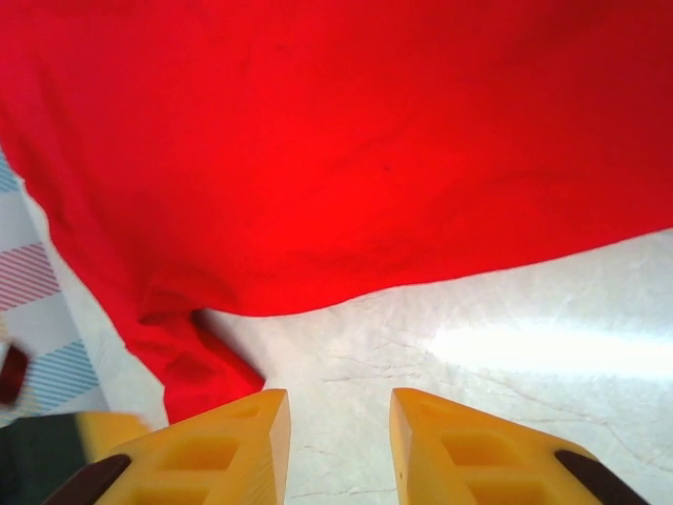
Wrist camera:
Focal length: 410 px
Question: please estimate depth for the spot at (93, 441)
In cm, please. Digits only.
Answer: 23.5

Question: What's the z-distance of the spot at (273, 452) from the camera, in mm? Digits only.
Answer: 74

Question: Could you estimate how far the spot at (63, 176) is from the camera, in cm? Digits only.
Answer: 44.0

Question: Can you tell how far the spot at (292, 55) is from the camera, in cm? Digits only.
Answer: 19.5

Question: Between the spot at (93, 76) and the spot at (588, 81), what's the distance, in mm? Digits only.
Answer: 355

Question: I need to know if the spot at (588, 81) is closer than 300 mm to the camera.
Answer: yes

